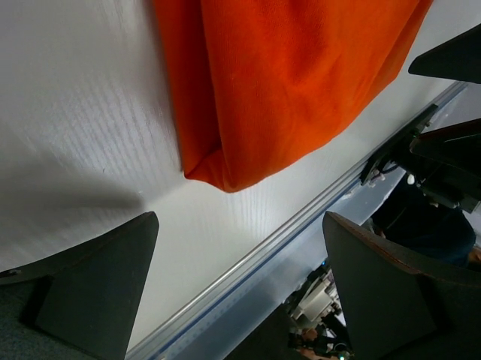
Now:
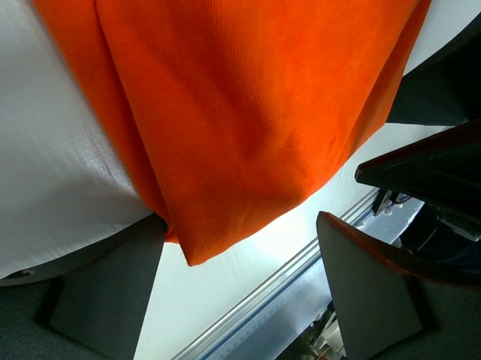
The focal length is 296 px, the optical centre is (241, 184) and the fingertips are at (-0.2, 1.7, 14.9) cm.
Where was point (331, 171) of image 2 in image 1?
[352, 115]
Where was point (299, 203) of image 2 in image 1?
[324, 143]
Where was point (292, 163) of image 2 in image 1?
[329, 95]
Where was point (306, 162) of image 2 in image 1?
[339, 97]
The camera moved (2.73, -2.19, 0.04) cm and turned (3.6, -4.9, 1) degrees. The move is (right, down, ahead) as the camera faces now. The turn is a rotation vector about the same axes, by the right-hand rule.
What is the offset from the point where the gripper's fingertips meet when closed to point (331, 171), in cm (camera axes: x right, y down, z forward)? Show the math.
Match in image 1: (352, 115)
Lens distortion: small
With the camera's turn undone = (352, 115) rotated by (-3.6, 4.9, -1) degrees = (379, 130)
Disparity in x = 379 - 331 = 48 px
Pixels from centre = 379 - 241 = 138 px
Depth = (focal length × move right - pixels from centre × move ahead) / disparity = (296 × 2.73 - 138 × 0.04) / 48 = (808.08 - 5.52) / 48 = 802.56 / 48 = 16.7 cm
Right of the camera = (x - centre x) × depth / focal length = (331 - 241) × 16.7 / 296 = 5.1 cm
Down from the camera = (y - centre y) × depth / focal length = (171 - 184) × 16.7 / 296 = -0.7 cm
From the fingertips = (right, down, depth) - fingertips = (5.1, -0.7, 16.7) - (-0.2, 1.7, 14.9) = (5.3, -2.4, 1.8) cm
Would closing now pinch that exact spot? no
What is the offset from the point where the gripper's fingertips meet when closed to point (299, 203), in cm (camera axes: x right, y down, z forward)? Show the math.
Match in image 1: (324, 143)
Lens distortion: small
With the camera's turn undone = (324, 143) rotated by (-3.6, 4.9, -1) degrees = (351, 159)
Disparity in x = 351 - 299 = 52 px
Pixels from centre = 351 - 241 = 110 px
Depth = (focal length × move right - pixels from centre × move ahead) / disparity = (296 × 2.73 - 110 × 0.04) / 52 = (808.08 - 4.4) / 52 = 803.68 / 52 = 15.5 cm
Right of the camera = (x - centre x) × depth / focal length = (299 - 241) × 15.5 / 296 = 3.0 cm
Down from the camera = (y - centre y) × depth / focal length = (203 - 184) × 15.5 / 296 = 1.0 cm
From the fingertips = (right, down, depth) - fingertips = (3.0, 1.0, 15.5) - (-0.2, 1.7, 14.9) = (3.2, -0.7, 0.6) cm
Would closing now pinch that exact spot? maybe
